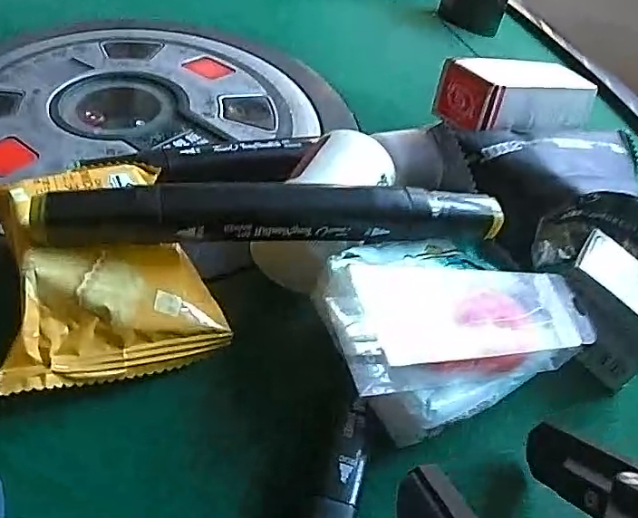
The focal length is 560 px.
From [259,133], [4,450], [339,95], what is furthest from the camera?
[339,95]

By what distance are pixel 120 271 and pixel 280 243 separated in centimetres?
5.1

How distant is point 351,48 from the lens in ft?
1.165

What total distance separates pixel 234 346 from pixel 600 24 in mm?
1389

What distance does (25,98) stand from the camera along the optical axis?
237mm

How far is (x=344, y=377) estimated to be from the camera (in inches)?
6.72

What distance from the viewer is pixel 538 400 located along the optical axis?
183 mm

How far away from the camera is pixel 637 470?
115 mm

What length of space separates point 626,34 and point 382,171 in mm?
1264

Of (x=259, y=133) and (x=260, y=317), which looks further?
(x=259, y=133)

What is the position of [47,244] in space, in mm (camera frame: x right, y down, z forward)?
(-74, -5, 140)

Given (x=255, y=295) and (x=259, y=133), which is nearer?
(x=255, y=295)

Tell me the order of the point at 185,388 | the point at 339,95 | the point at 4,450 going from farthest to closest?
the point at 339,95 > the point at 185,388 > the point at 4,450

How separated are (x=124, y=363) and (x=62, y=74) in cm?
19.0

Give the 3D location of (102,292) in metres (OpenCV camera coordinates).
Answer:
(-0.057, 0.009, 0.140)

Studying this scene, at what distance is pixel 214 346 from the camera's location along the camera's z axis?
0.517 feet

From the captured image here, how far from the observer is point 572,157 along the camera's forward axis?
0.209 metres

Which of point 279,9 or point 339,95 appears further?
point 279,9

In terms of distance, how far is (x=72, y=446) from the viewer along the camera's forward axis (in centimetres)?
13.2

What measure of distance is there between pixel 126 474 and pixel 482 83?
189 millimetres

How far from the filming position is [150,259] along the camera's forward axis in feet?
0.503

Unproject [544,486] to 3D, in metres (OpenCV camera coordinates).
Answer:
(0.076, 0.070, 0.160)

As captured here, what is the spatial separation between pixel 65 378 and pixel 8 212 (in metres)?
0.057
